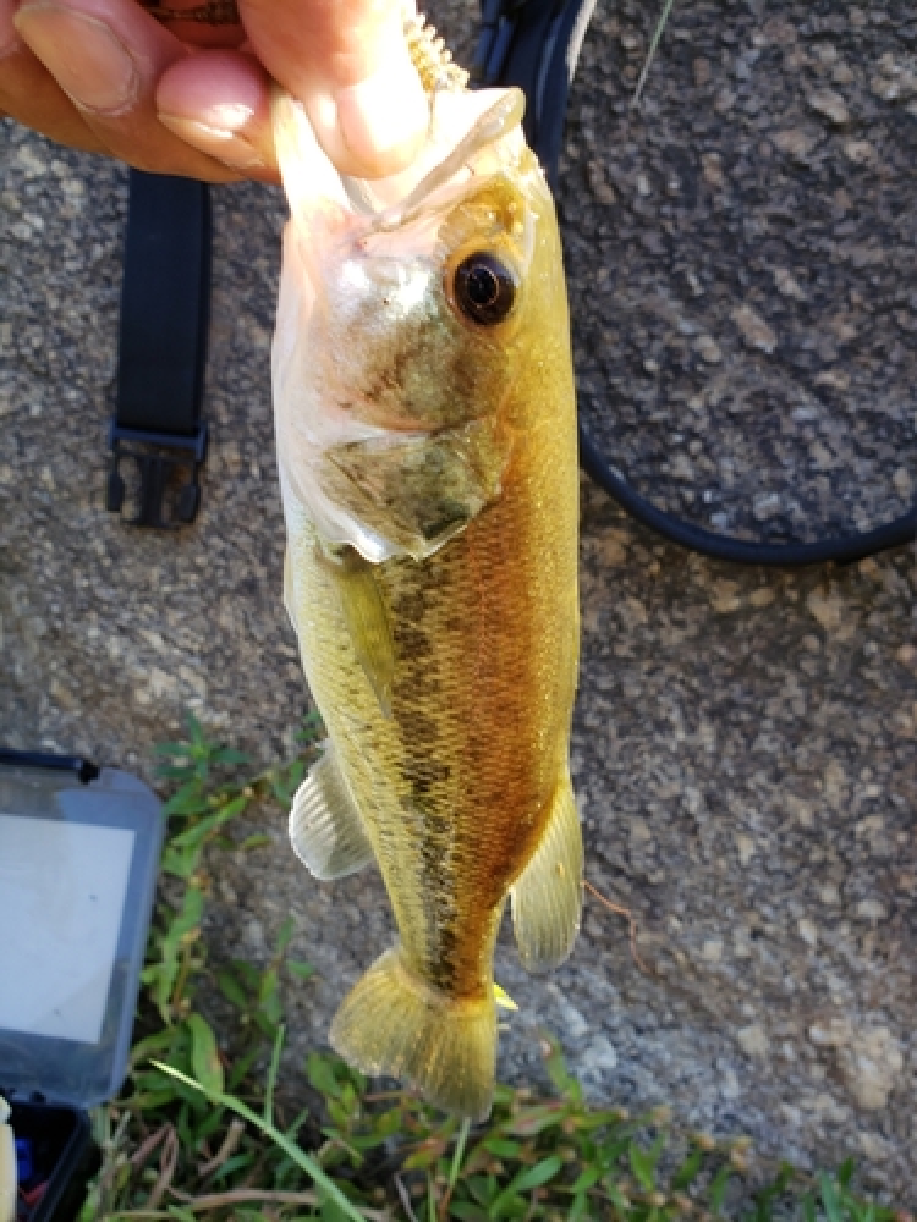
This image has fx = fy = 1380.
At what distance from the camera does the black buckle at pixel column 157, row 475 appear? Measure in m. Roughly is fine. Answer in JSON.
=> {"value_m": 0.44}
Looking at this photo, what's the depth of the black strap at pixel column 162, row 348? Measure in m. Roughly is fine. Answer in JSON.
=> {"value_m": 0.42}
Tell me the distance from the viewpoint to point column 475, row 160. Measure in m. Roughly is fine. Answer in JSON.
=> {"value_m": 0.24}
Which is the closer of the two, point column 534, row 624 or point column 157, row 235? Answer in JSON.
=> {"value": "point column 534, row 624"}
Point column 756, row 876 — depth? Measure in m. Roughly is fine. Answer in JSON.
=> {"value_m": 0.42}
